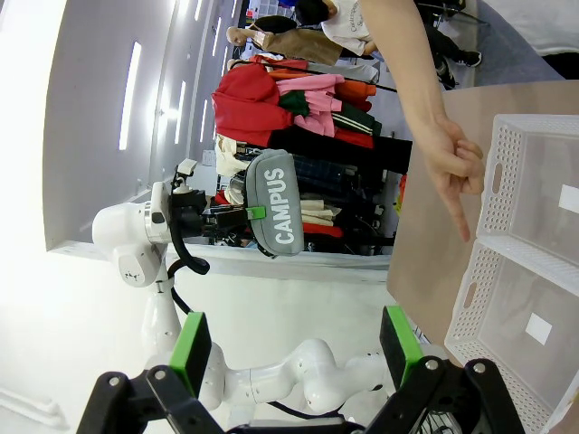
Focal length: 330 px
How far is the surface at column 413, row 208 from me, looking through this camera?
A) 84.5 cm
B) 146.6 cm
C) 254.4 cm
A

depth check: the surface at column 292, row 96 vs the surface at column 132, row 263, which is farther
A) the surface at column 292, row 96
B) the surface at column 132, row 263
A

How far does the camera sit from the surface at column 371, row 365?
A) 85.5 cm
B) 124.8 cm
A

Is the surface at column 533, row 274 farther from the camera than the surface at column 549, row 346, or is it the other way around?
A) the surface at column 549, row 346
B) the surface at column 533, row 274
B

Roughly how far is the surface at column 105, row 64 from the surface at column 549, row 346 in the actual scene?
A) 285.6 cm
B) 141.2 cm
A

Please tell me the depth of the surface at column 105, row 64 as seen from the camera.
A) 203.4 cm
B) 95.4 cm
A

